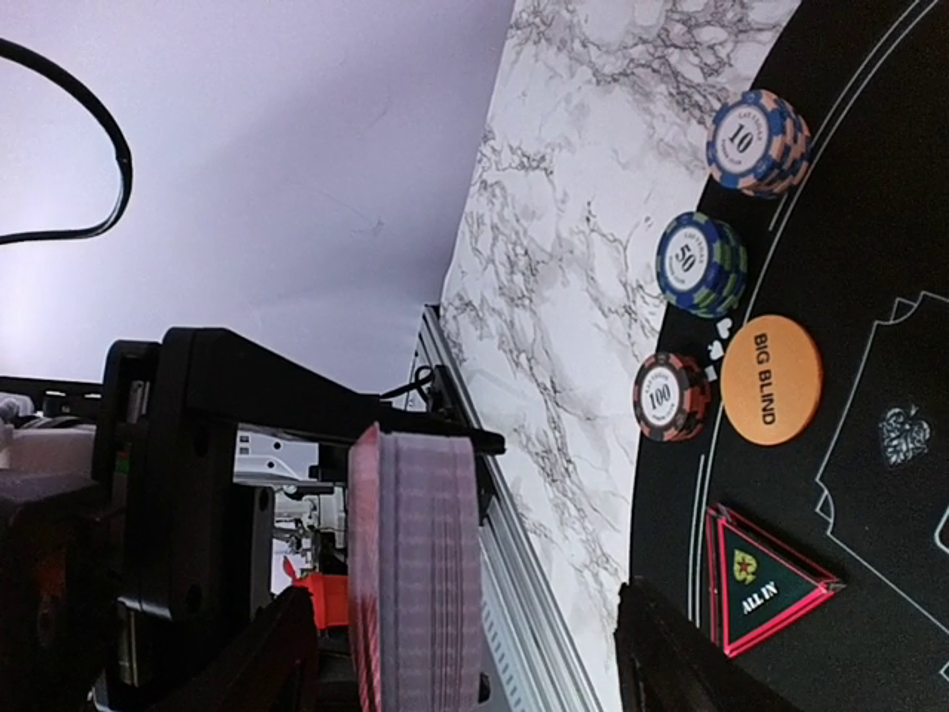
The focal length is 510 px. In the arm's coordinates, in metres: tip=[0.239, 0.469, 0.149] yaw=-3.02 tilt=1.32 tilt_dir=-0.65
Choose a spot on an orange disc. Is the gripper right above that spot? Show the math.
Orange disc: at (773, 374)
Going straight down, the gripper lands at: (831, 536)
Gap right in the picture: about -0.016 m
Gap up in the picture: about 0.061 m
Picture right, in the arm's axes = (cos(yaw), sin(yaw)) = (cos(-3.02), sin(-3.02)) = (-0.993, -0.121)
Picture up, in the arm's axes = (-sin(yaw), cos(yaw)) = (0.121, -0.993)
Move = gap right * picture right + gap up * picture up = -0.016 * (-0.993, -0.121) + 0.061 * (0.121, -0.993) = (0.023, -0.059) m
Goal = tip + move = (0.239, 0.469) + (0.023, -0.059) = (0.262, 0.410) m
Length of the move = sqrt(0.023^2 + (-0.059)^2) = 0.063 m
Lined up (within 0.02 m)? 0.063 >= 0.02, so no
